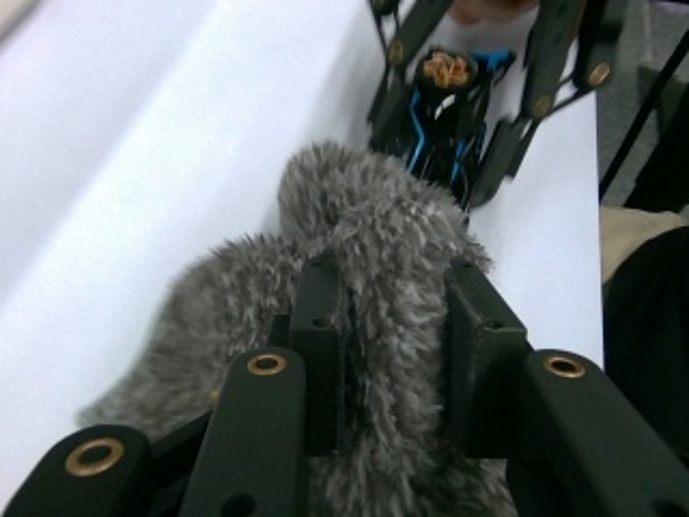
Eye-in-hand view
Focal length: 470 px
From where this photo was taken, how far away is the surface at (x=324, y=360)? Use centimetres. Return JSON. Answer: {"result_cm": 7.5}
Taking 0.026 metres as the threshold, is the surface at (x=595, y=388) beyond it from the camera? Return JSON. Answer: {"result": true}
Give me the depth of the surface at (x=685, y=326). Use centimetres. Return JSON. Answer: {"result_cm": 27.3}
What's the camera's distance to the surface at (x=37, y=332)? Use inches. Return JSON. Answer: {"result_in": 6.9}
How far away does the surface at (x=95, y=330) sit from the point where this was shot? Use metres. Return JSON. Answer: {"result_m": 0.178}
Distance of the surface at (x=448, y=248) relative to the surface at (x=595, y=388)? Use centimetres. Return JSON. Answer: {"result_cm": 3.9}
